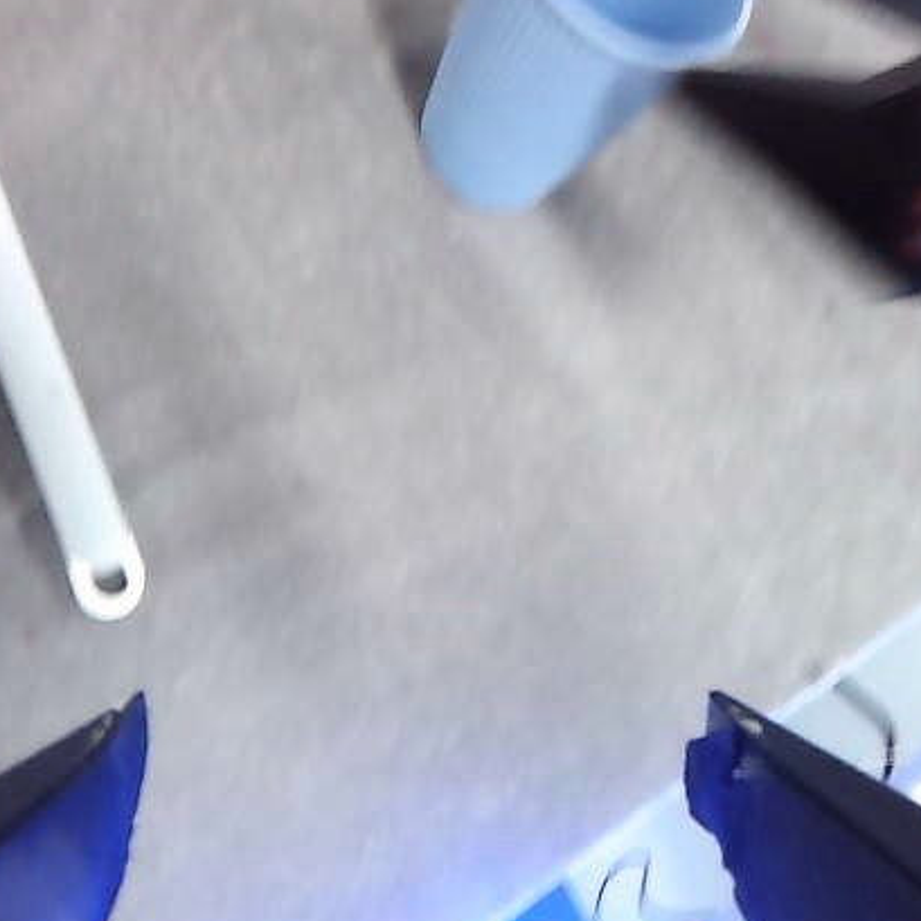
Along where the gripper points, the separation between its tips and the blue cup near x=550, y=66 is 23.0 cm.
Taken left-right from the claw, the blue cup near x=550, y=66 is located 3.9 cm right.
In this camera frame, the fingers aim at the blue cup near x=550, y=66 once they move up.
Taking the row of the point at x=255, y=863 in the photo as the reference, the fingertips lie above it.
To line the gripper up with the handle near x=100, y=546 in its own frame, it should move 9.5 cm left and 3.9 cm down.
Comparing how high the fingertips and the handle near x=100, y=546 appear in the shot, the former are lower.
